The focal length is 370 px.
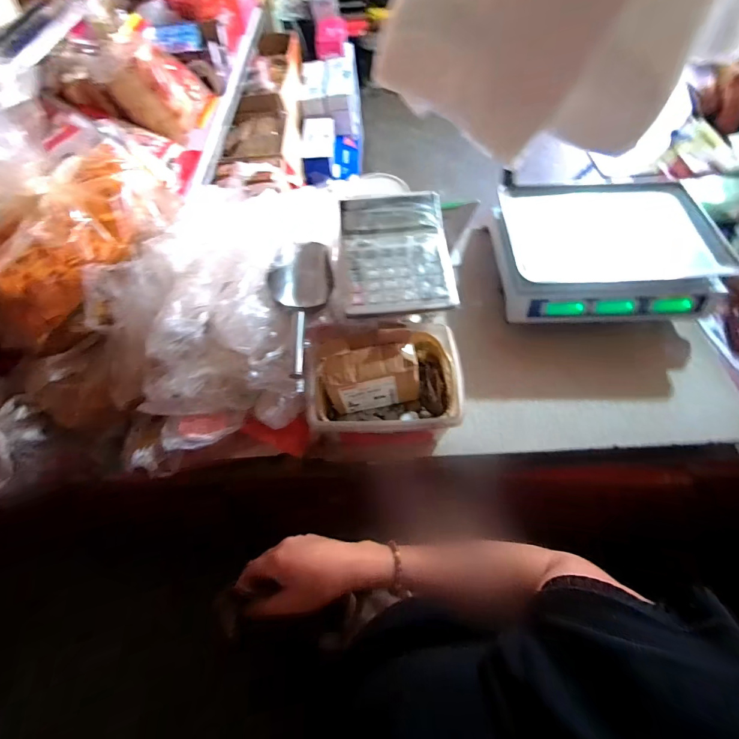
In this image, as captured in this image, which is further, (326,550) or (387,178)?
(387,178)

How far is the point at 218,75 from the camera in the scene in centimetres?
114.7

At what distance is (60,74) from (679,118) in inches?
107.65

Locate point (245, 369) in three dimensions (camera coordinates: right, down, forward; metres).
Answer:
(-0.187, 0.000, 0.550)

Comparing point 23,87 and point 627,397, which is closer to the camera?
point 23,87

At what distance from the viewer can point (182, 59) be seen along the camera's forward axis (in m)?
1.074

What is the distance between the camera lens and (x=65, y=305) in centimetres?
52.4

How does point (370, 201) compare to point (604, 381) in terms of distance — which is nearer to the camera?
point (370, 201)

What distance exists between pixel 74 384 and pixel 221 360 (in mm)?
227

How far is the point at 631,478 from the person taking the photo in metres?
0.680

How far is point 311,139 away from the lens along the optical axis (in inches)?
68.15

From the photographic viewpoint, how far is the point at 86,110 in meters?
0.925

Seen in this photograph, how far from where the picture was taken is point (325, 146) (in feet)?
5.719

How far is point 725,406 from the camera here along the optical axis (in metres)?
0.580

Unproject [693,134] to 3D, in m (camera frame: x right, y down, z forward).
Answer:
(1.696, -1.234, 1.921)

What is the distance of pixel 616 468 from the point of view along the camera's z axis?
68.4 cm

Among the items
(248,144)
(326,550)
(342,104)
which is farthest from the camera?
(342,104)

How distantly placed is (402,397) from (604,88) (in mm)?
375

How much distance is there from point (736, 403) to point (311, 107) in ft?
6.546

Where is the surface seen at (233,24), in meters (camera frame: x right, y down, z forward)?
(-0.502, -1.269, 1.350)

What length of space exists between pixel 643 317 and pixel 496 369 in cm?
25.6

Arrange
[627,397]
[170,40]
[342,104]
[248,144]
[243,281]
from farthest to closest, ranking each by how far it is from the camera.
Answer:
[342,104] > [248,144] > [170,40] > [627,397] > [243,281]

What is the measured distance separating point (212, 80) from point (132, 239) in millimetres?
913
